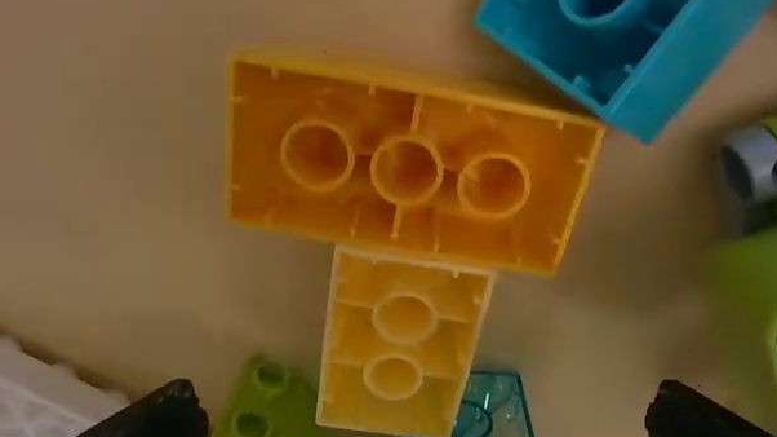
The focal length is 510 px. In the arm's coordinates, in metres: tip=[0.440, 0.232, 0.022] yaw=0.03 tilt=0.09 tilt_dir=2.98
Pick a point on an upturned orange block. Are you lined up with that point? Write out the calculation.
Upturned orange block: at (292, 204)
Going straight down, the gripper lands at: (430, 348)
Offset right in the picture: about -0.027 m
Offset up in the picture: about 0.033 m
Picture right, in the arm's axes = (cos(yaw), sin(yaw)) = (cos(0.03), sin(0.03)) = (1.000, 0.030)
Picture up, in the arm's axes = (-sin(yaw), cos(yaw)) = (-0.030, 1.000)
Move = offset right * picture right + offset up * picture up = -0.027 * (1.000, 0.030) + 0.033 * (-0.030, 1.000) = (-0.028, 0.032) m
New position = tip + move = (0.440, 0.232) + (-0.028, 0.032) = (0.412, 0.264) m
Length of the move = sqrt((-0.028)^2 + 0.032^2) = 0.043 m
Lined up (within 0.02 m)? 0.043 >= 0.02, so no
